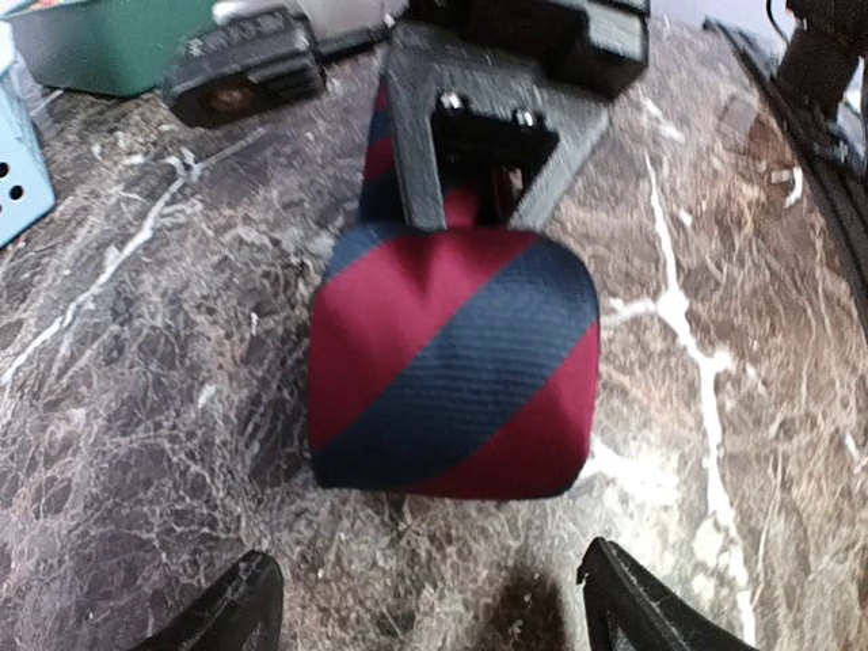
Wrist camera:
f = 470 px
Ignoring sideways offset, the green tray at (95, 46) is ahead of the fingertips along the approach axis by 0.20 meters.
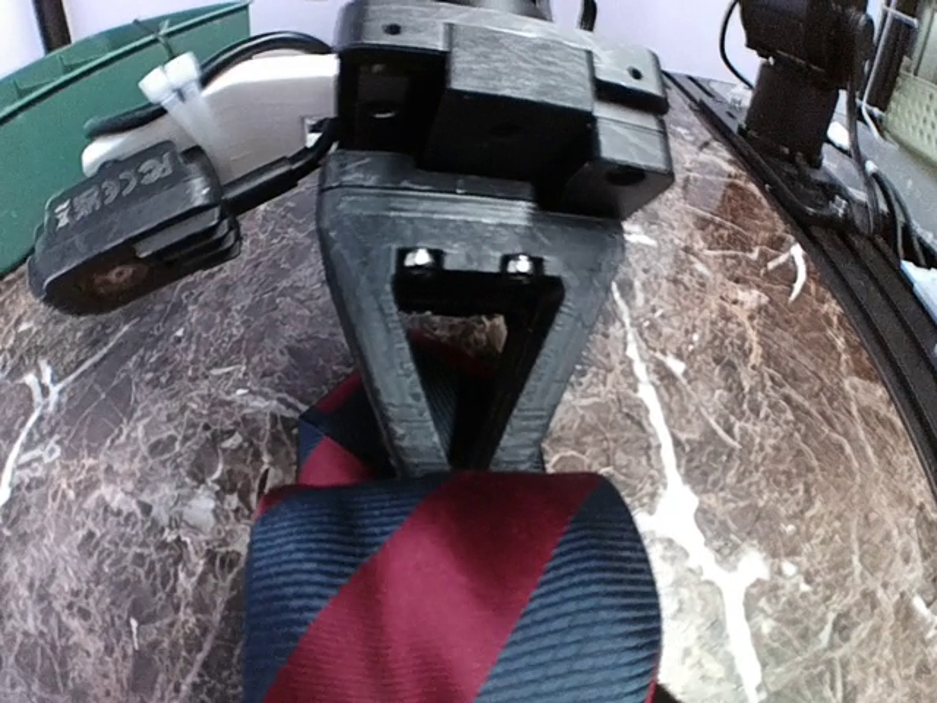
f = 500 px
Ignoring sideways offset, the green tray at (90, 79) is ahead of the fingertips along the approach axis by 0.19 meters.
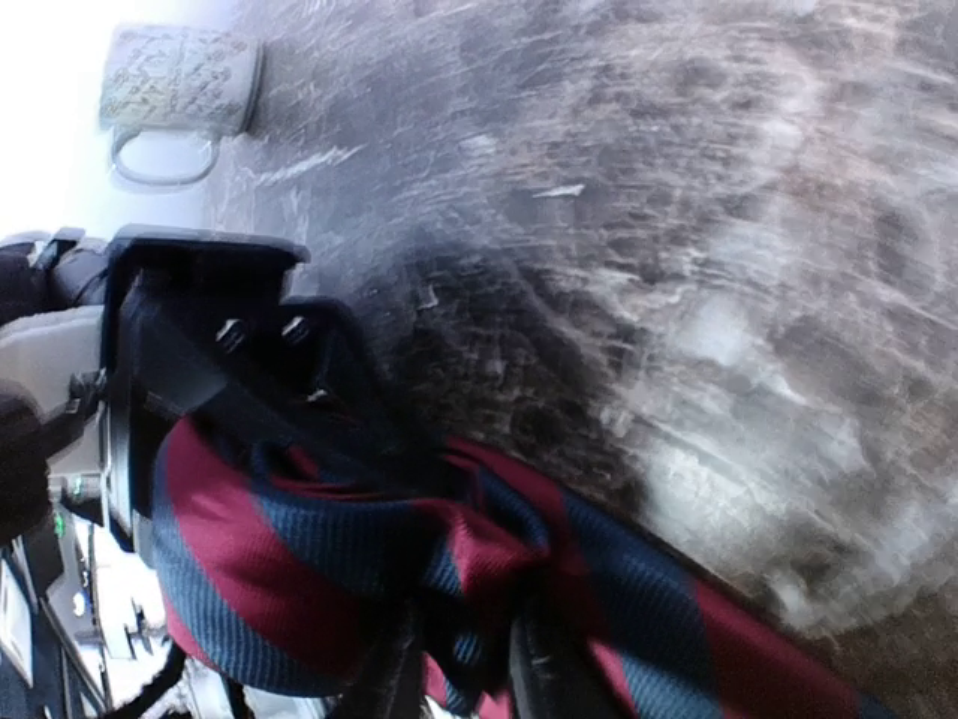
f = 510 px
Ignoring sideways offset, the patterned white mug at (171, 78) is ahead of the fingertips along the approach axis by 0.27 meters.
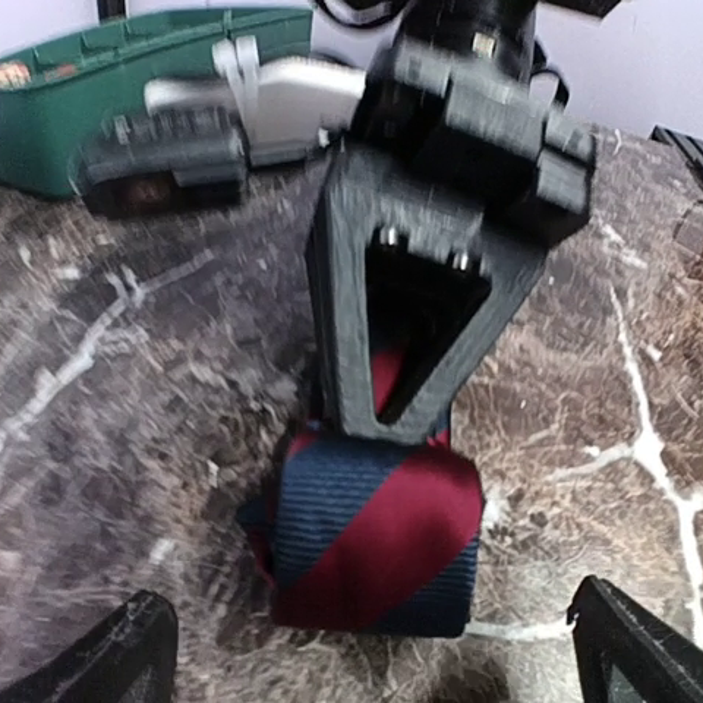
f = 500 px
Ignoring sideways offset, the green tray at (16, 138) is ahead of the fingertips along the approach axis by 0.22 meters.
